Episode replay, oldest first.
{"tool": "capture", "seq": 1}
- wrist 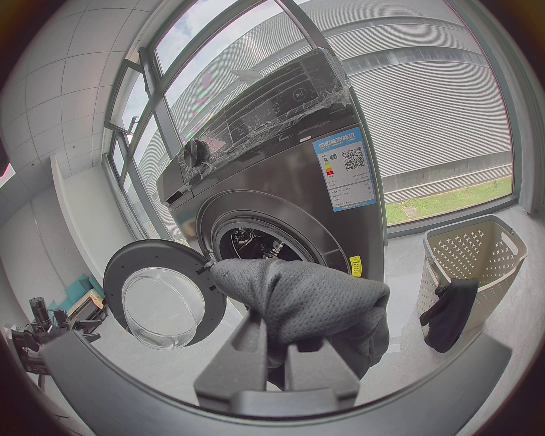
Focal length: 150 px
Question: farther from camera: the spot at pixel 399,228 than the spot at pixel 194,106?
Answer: No.

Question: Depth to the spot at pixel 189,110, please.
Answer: Roughly 109.9 cm.

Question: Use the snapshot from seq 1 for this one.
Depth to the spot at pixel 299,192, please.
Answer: Roughly 23.2 cm.

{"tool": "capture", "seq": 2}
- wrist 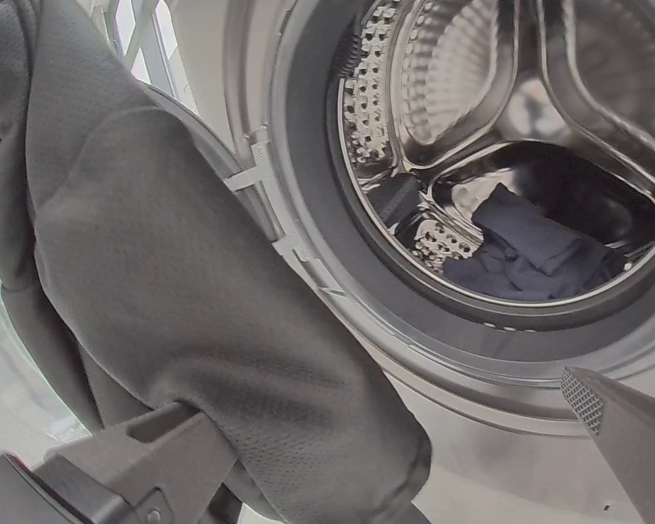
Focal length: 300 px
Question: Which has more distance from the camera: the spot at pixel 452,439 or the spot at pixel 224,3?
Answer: The spot at pixel 452,439.

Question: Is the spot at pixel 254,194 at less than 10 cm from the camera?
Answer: No.

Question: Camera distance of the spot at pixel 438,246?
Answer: Roughly 49.0 cm.

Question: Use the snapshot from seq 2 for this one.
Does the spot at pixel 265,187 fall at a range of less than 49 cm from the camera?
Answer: Yes.

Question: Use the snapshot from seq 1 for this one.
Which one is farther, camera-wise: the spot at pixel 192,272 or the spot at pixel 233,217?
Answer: The spot at pixel 192,272.

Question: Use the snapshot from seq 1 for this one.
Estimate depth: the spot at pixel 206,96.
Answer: Roughly 96.5 cm.

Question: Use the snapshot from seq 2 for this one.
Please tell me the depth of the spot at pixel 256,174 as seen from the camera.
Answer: Roughly 29.4 cm.

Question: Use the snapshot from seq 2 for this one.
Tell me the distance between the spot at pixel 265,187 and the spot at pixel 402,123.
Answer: Roughly 30.2 cm.

